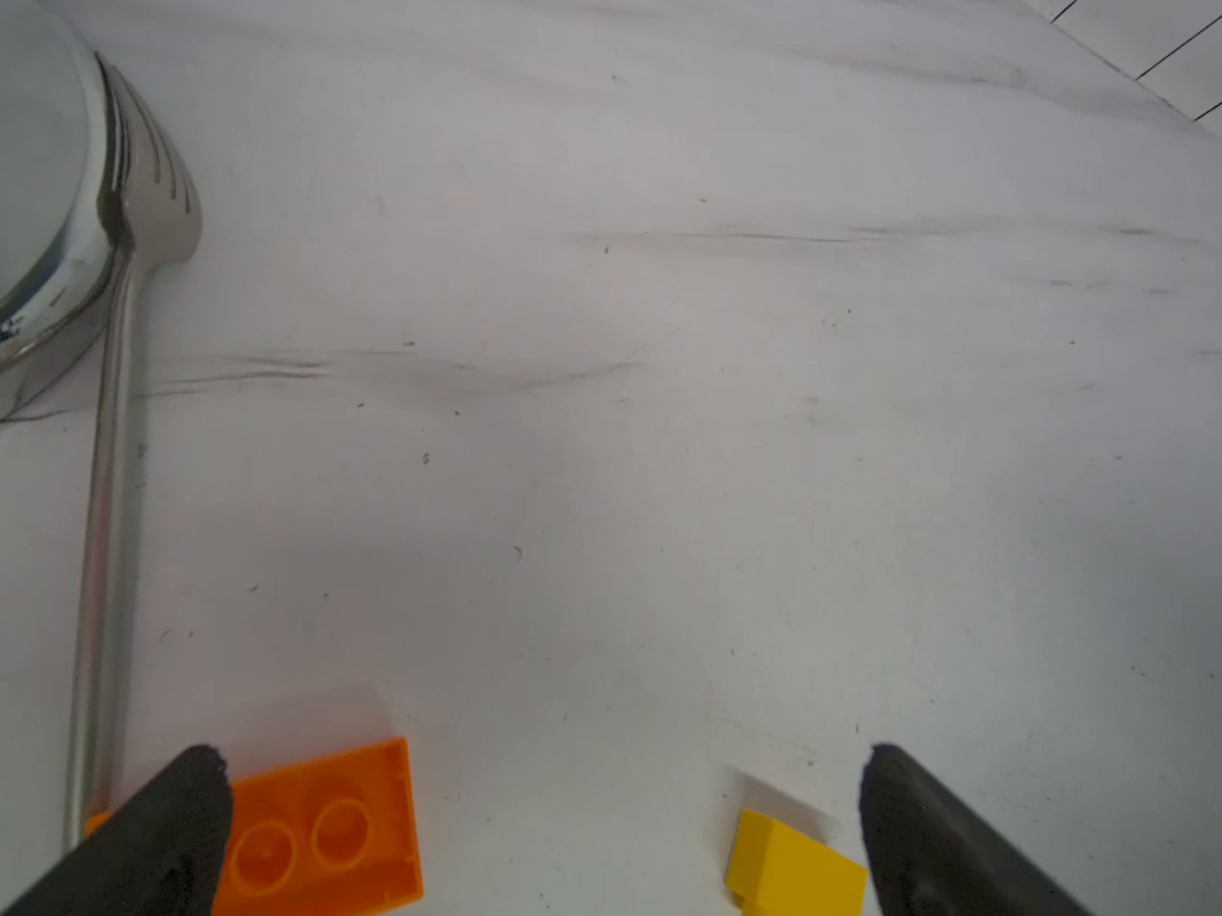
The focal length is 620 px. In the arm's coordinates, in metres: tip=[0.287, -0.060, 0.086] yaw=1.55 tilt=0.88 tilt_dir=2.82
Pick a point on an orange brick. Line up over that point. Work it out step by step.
Orange brick: pixel (322, 844)
Spot straight below the gripper: (442, 731)
Gap right in the image: about -0.028 m
Gap up in the image: about -0.020 m
Image right, in the arm's axes = (cos(yaw), sin(yaw)) = (cos(1.55), sin(1.55)) = (0.021, 1.000)
Image up, in the arm's axes = (-sin(yaw), cos(yaw)) = (-1.000, 0.021)
Move = gap right * image right + gap up * image up = -0.028 * (0.021, 1.000) + (-0.020) * (-1.000, 0.021) = (0.019, -0.028) m
Target = tip + move = (0.287, -0.060) + (0.019, -0.028) = (0.306, -0.088) m
Length of the move = sqrt(0.019^2 + (-0.028)^2) = 0.034 m
Lined up to begin with (within 0.02 m)? 0.034 >= 0.02, so no
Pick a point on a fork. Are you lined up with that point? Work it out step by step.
Fork: pixel (113, 538)
Spot straight below the gripper: (442, 731)
Gap right in the image: about -0.082 m
Gap up in the image: about 0.041 m
Image right, in the arm's axes = (cos(yaw), sin(yaw)) = (cos(1.55), sin(1.55)) = (0.021, 1.000)
Image up, in the arm's axes = (-sin(yaw), cos(yaw)) = (-1.000, 0.021)
Move = gap right * image right + gap up * image up = -0.082 * (0.021, 1.000) + 0.041 * (-1.000, 0.021) = (-0.043, -0.081) m
Target = tip + move = (0.287, -0.060) + (-0.043, -0.081) = (0.244, -0.141) m
Length of the move = sqrt((-0.043)^2 + (-0.081)^2) = 0.092 m
Lined up (within 0.02 m)? 0.092 >= 0.02, so no
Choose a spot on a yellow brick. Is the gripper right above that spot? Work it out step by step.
Yellow brick: pixel (797, 886)
Spot straight below the gripper: (442, 731)
Gap right in the image: about 0.092 m
Gap up in the image: about -0.035 m
Image right, in the arm's axes = (cos(yaw), sin(yaw)) = (cos(1.55), sin(1.55)) = (0.021, 1.000)
Image up, in the arm's axes = (-sin(yaw), cos(yaw)) = (-1.000, 0.021)
Move = gap right * image right + gap up * image up = 0.092 * (0.021, 1.000) + (-0.035) * (-1.000, 0.021) = (0.037, 0.091) m
Target = tip + move = (0.287, -0.060) + (0.037, 0.091) = (0.324, 0.031) m
Length of the move = sqrt(0.037^2 + 0.091^2) = 0.098 m
Lined up (within 0.02 m)? 0.098 >= 0.02, so no
